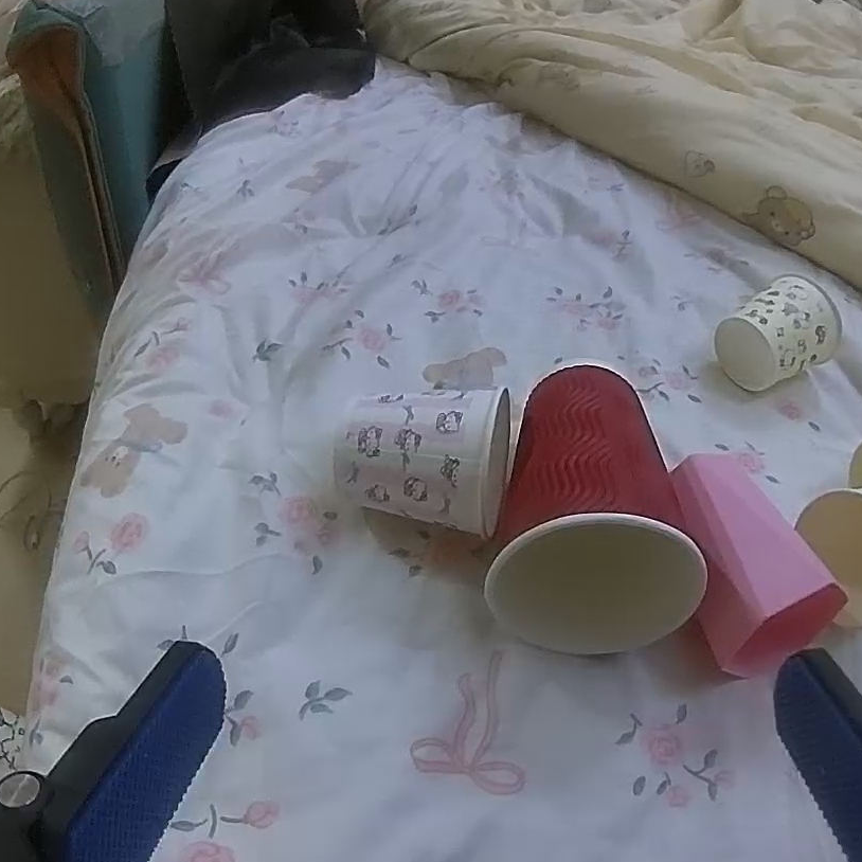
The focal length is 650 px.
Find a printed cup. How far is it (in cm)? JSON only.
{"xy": [425, 463], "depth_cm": 27.7}
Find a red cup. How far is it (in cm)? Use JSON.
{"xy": [588, 506], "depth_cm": 23.4}
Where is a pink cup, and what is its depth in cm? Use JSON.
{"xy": [748, 569], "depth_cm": 25.8}
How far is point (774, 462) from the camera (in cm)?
37.3
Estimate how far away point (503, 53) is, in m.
0.67
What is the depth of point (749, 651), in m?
0.26
